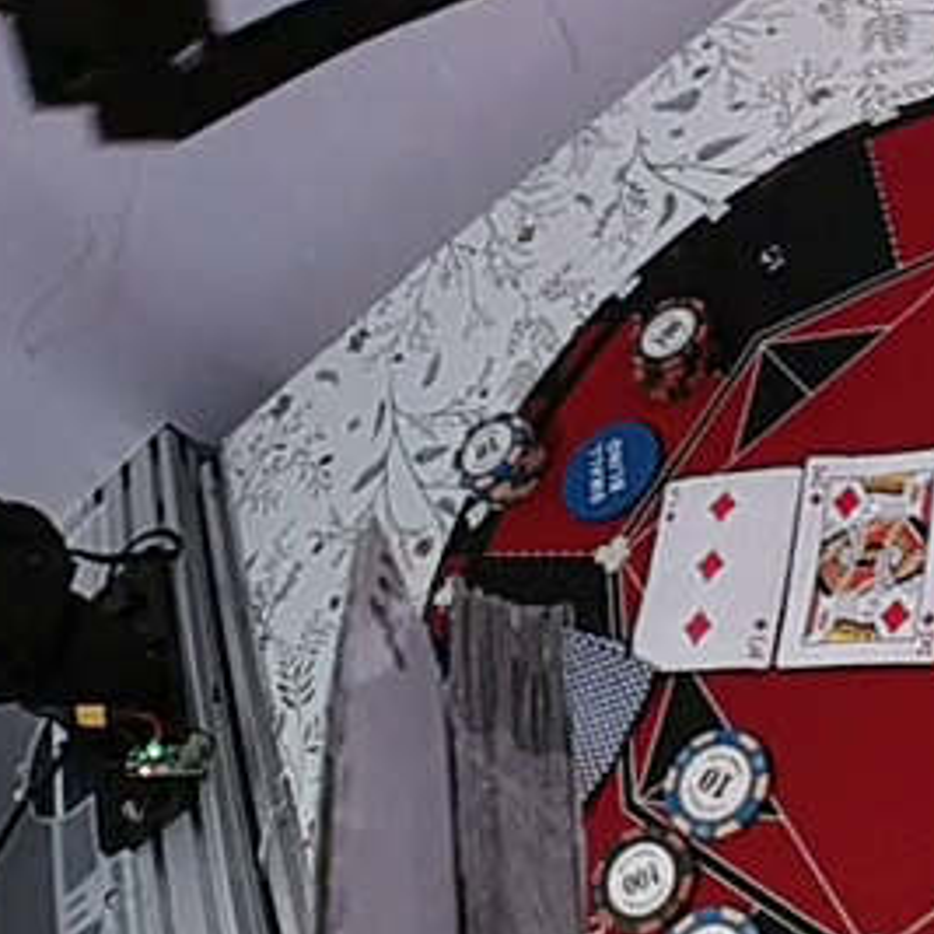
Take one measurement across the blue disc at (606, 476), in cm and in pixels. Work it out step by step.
True size ≈ 4.9 cm
Endpoints: (571, 512), (653, 430)
Apparent size = √((653 - 571)² + (512 - 430)²) = 116 px
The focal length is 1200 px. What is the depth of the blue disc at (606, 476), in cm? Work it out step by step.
Distance from the camera = focal length × true size / apparent size = 1200 × 4.9 / 116 = 50.7 cm
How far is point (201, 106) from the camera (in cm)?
22.5
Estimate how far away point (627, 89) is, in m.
0.758
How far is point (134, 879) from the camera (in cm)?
54.8
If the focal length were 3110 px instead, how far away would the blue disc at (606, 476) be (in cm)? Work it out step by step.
Distance from the camera = focal length × true size / apparent size = 3110 × 4.9 / 116 = 131.4 cm
